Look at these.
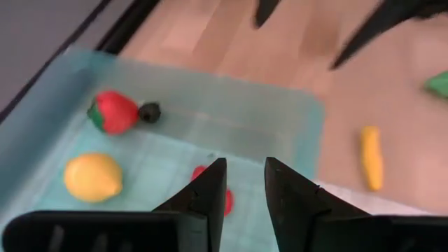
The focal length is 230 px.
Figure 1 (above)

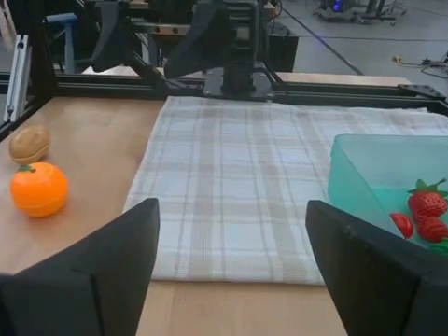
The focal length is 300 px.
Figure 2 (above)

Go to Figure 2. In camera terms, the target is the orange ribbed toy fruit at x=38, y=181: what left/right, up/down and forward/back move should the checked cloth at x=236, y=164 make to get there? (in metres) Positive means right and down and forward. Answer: (-0.204, +0.017, -0.099)
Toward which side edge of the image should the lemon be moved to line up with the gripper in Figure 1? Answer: right
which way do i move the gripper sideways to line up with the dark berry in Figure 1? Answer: left
